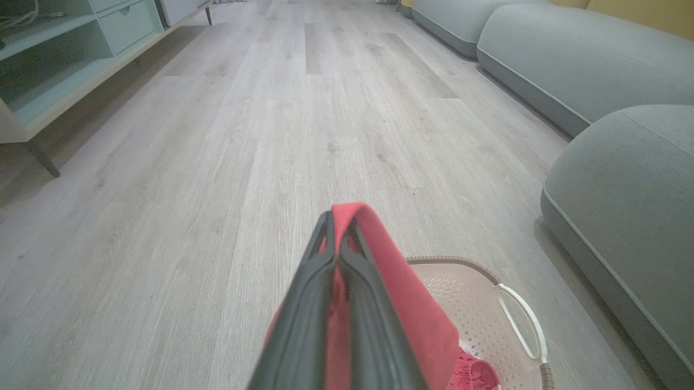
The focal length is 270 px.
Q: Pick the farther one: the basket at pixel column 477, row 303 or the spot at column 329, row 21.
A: the spot at column 329, row 21
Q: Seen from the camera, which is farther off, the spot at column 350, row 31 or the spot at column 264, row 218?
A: the spot at column 350, row 31
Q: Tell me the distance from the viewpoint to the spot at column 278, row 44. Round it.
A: 6 feet
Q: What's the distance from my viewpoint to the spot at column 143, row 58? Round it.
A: 5 feet
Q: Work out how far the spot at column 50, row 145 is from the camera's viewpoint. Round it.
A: 3 feet
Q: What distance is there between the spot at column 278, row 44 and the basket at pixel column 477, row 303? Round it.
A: 6 feet
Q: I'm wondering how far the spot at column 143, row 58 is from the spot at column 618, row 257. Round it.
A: 7 feet
